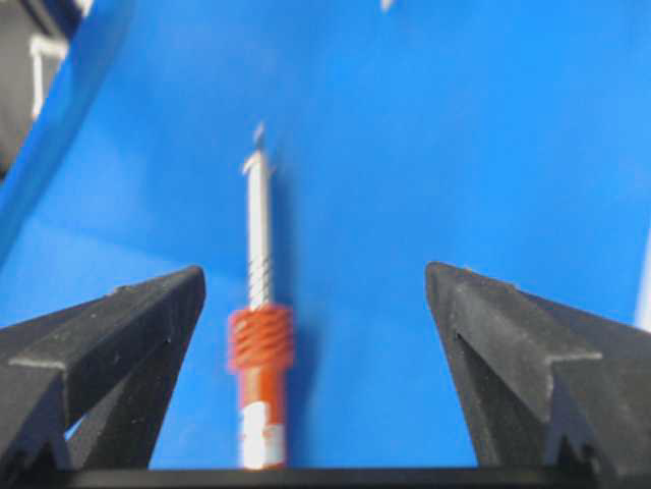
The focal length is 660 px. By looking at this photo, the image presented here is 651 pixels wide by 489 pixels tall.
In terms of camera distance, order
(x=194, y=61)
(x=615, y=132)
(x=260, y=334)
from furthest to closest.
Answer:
(x=194, y=61) → (x=615, y=132) → (x=260, y=334)

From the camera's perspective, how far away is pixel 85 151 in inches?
12.71

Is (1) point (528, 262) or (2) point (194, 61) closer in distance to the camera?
(1) point (528, 262)

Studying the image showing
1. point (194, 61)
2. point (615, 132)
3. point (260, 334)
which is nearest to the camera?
point (260, 334)

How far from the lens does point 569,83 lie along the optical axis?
0.308 m

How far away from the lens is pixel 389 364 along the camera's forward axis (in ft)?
0.894

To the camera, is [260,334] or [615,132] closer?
[260,334]

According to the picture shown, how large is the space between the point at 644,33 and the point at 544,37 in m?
0.046

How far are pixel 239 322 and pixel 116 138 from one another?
11.9cm

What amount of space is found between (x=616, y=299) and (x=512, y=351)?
19.5cm

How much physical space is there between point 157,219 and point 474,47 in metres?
0.172

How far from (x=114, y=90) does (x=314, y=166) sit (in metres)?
0.113

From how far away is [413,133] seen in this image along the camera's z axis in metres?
0.308

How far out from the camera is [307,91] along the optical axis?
321 millimetres

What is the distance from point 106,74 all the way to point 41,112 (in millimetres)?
38

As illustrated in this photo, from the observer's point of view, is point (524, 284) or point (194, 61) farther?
point (194, 61)

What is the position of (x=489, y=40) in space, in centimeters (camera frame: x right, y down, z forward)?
(8.2, -10.3, 32.0)

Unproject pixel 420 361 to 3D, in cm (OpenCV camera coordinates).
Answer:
(4.1, 4.4, 27.2)

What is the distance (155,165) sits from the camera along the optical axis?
0.315m

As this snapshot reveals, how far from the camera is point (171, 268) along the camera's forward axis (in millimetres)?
295

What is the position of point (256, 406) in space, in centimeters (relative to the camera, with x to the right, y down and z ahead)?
(-2.5, 6.0, 26.1)

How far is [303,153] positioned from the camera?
31.0 cm

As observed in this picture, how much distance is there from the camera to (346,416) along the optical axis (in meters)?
0.267
